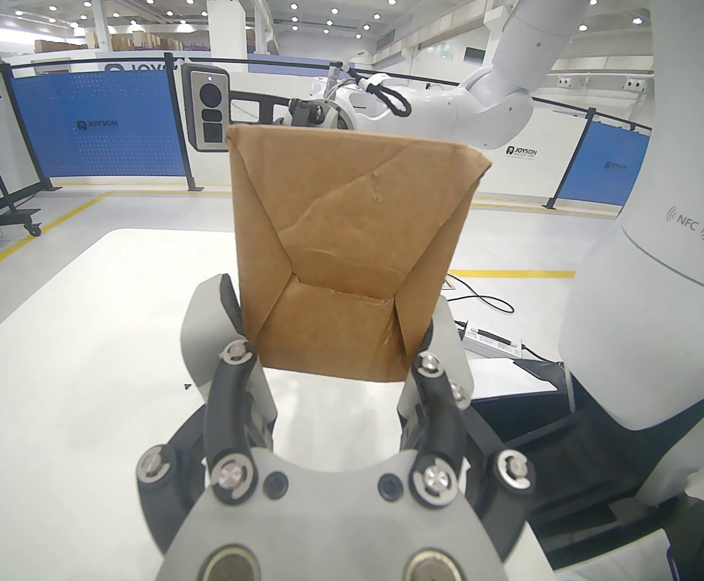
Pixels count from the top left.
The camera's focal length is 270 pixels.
Q: How much more remote from the camera is the worktop seen at x=91, y=345 than the point at x=459, y=521? A rough figure will do. Write numbers in words.
A: Two hundred forty-six millimetres
Q: How much more remote from the camera is the point at x=280, y=74 than the carton seen at x=350, y=220? A rough figure will do. Write numbers in words.
A: Two thousand two hundred thirty millimetres
Q: How much more remote from the camera is the point at x=256, y=13 than the point at x=83, y=513? A rough figure will do. Write numbers in words.
A: Three thousand six hundred forty-two millimetres
Q: How much more remote from the camera is the point at x=57, y=76 than the point at x=156, y=419? A rough figure will do. Write numbers in words.
A: One thousand seven hundred seventeen millimetres
Q: The point at x=476, y=260 — depth? A rough figure will do. Write numbers in words.
A: Two thousand fifty millimetres
Q: How far does the worktop seen at x=91, y=345 sit from the point at x=280, y=74? A rough figure will do. Write numbers in words.
A: Two thousand eight hundred fifty-one millimetres
